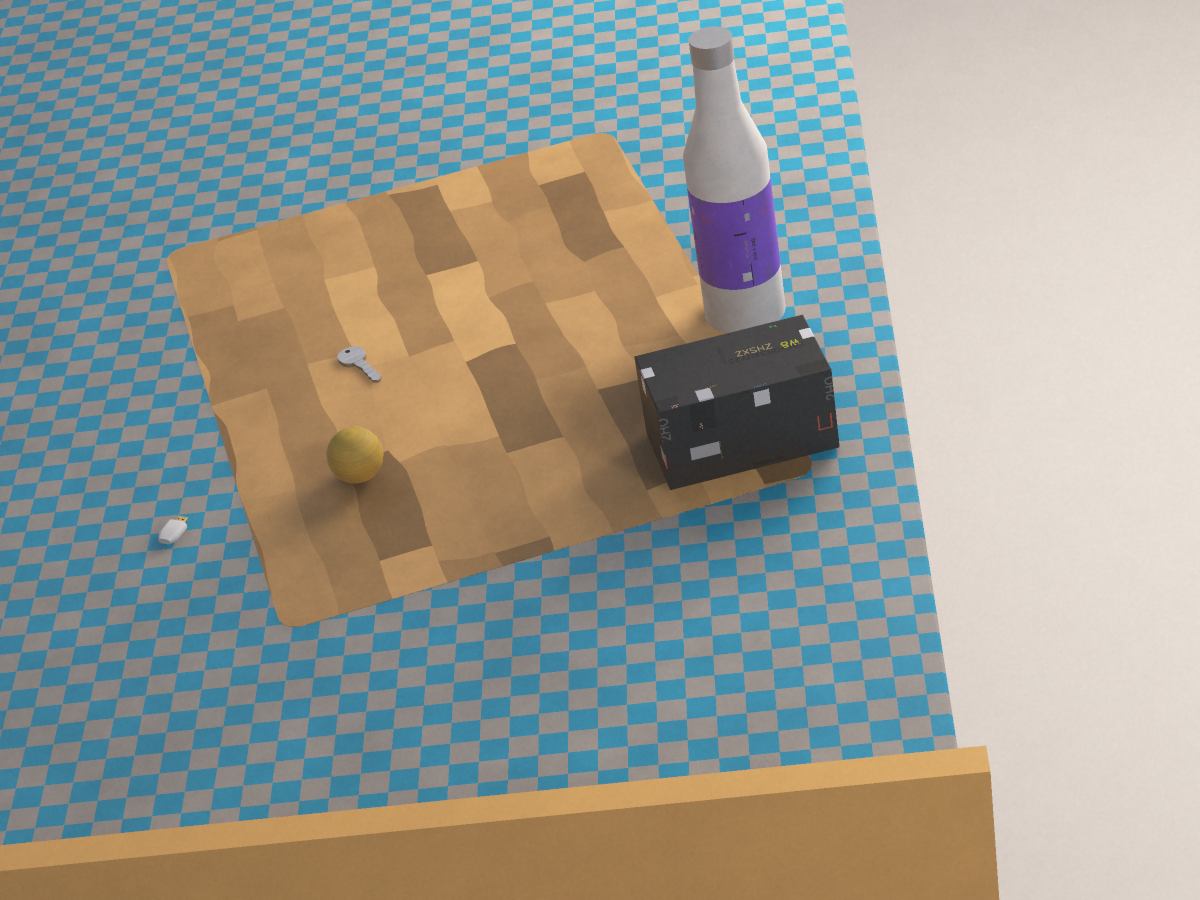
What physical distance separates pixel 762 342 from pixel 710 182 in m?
0.13

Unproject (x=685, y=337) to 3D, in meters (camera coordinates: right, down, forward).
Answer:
(0.063, -0.082, 1.986)

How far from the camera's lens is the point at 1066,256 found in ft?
10.43

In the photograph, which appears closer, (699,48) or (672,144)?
(699,48)

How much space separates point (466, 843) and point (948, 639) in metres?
1.27

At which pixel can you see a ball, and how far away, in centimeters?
(354, 455), 187.6 centimeters

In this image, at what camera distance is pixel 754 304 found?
1964 mm

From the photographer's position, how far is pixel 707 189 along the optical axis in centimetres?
190.6

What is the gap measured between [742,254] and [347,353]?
0.31 meters

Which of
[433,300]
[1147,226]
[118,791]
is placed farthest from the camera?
[1147,226]

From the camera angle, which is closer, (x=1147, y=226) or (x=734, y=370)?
(x=734, y=370)

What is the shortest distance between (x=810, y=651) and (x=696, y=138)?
0.40 meters

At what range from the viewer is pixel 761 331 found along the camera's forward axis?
1.86 meters

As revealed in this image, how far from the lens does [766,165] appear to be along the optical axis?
191.3 centimetres

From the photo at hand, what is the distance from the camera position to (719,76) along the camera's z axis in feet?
6.11

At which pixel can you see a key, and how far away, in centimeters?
(358, 361), 201.4 centimeters

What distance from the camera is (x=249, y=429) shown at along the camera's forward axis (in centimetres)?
197.1

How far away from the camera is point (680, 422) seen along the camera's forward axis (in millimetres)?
1815

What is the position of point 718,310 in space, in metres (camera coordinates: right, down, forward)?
(0.086, -0.102, 1.973)
